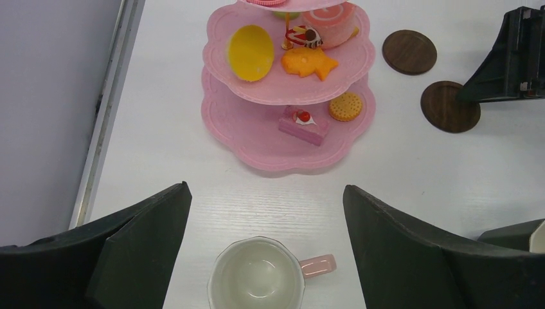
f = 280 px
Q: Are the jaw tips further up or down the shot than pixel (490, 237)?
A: The jaw tips are further up in the shot.
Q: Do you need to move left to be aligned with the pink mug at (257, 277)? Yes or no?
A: Yes
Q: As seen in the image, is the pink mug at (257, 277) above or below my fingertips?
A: The pink mug at (257, 277) appears below the fingertips in the image.
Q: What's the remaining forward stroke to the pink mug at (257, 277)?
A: That'd be 15 mm.
